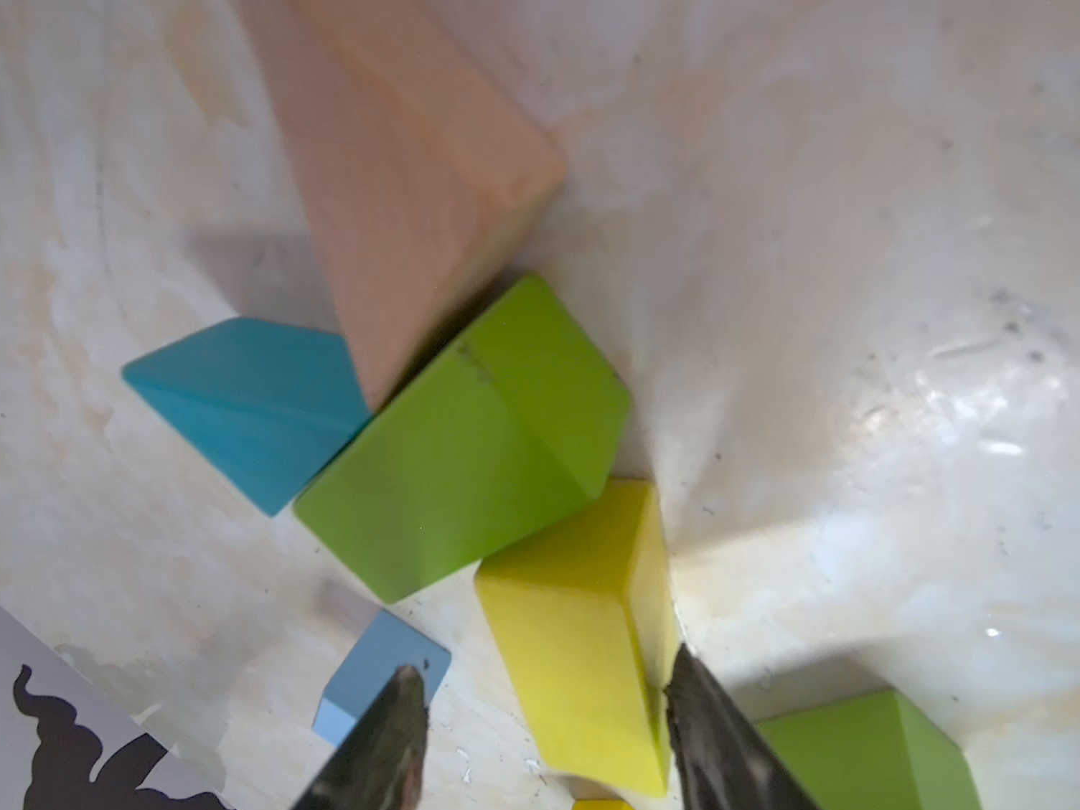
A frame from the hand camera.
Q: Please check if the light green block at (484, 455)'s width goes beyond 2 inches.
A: no
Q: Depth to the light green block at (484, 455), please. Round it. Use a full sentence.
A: The range from the camera to the light green block at (484, 455) is 3 inches.
